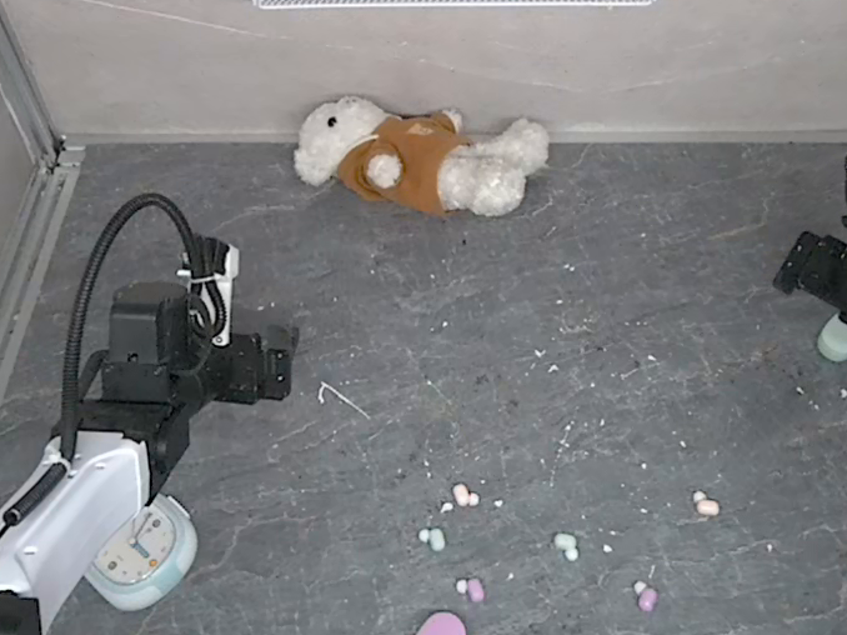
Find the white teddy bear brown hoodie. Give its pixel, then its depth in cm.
(425, 158), 109.2 cm
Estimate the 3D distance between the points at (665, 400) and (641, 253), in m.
0.202
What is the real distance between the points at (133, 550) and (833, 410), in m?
0.732
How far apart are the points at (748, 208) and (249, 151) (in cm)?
65.9
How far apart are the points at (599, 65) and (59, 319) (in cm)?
73.3
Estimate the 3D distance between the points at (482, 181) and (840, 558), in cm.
52.2
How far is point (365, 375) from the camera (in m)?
1.004
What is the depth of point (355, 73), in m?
1.178
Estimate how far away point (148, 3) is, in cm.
109.8
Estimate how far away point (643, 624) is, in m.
0.837
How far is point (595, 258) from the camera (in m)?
1.110
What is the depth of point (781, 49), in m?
1.161
